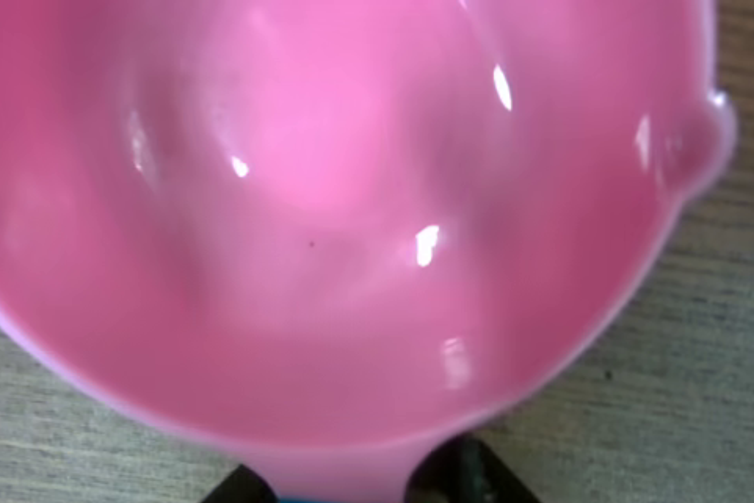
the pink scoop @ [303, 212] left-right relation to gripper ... left
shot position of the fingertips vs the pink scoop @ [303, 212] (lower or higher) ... lower
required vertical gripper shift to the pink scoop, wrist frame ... up by 4.6 cm
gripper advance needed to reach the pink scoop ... 0.9 cm
